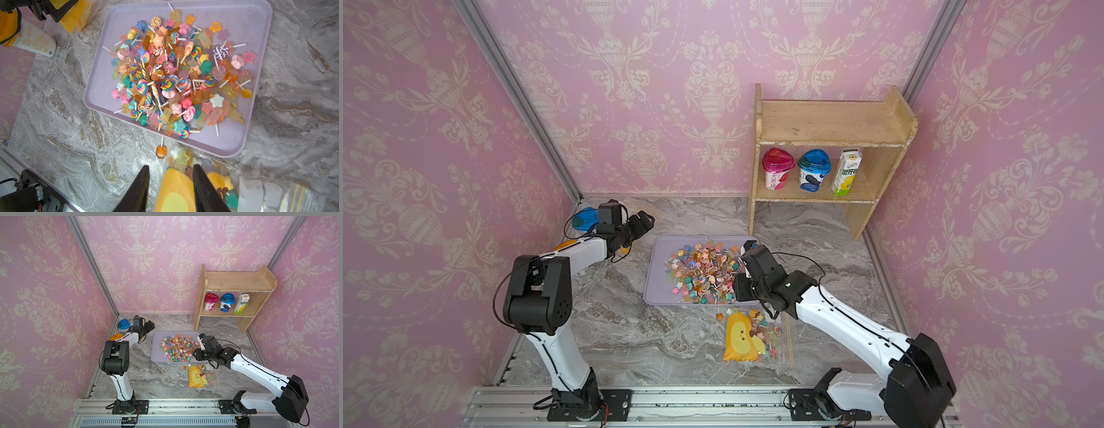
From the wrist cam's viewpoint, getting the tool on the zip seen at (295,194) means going down.
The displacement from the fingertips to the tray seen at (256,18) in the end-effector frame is 15.6 cm to the right, 12.1 cm up and 19.6 cm forward.
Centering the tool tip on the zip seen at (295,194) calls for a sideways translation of 18.2 cm to the right.
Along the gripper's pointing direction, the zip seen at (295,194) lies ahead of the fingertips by 3.8 cm.
